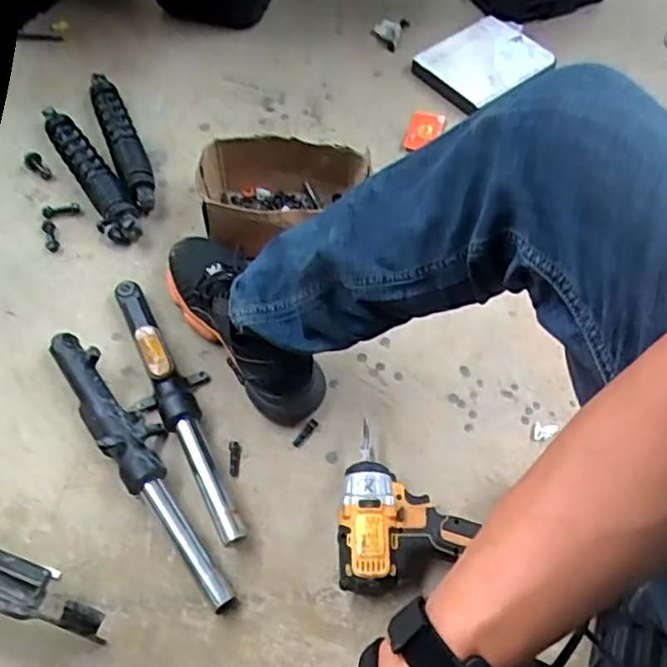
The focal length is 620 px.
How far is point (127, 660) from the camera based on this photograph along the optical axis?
1.951ft

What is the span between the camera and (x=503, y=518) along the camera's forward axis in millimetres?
311

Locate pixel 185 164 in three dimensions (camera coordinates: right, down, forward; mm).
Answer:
(-223, -254, 936)

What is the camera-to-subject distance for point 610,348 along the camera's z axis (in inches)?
15.02

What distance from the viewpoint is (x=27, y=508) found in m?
0.670

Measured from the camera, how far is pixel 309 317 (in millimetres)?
602

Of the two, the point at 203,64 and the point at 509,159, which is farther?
the point at 203,64

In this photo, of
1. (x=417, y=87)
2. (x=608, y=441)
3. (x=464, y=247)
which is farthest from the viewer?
(x=417, y=87)

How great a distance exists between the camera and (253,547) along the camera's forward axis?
2.131ft

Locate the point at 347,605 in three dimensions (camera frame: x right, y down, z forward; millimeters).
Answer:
(14, 273, 625)

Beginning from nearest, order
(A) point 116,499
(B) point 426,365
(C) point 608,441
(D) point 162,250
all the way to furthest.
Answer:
(C) point 608,441 < (A) point 116,499 < (B) point 426,365 < (D) point 162,250

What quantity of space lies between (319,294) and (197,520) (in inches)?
10.85

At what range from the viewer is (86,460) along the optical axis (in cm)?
69.8

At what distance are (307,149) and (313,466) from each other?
423mm

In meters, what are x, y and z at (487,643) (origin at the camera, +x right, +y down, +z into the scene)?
(0.070, 0.141, 0.283)

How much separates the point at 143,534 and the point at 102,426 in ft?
0.410

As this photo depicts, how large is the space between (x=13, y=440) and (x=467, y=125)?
0.592 m

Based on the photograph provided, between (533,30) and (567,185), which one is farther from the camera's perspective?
(533,30)

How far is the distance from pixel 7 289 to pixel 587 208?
725 mm

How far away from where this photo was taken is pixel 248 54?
1.067 metres

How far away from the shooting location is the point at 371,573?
0.584 meters

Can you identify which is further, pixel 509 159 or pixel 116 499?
pixel 116 499

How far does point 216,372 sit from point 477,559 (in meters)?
0.507
